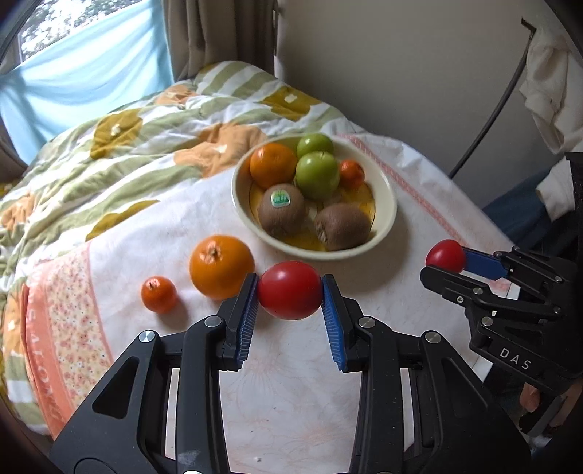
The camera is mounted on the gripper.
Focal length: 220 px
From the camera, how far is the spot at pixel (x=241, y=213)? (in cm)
The spot at pixel (x=241, y=213) sits about 22.2 cm away.

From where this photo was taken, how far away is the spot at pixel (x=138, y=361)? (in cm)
I'd say 5.2 cm.

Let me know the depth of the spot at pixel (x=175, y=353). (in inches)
Roughly 2.5 in.

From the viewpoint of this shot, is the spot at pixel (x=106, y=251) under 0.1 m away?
no

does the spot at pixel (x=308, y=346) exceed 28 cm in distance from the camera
no

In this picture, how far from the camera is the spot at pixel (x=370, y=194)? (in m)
Roughly 0.289 m from the viewpoint.

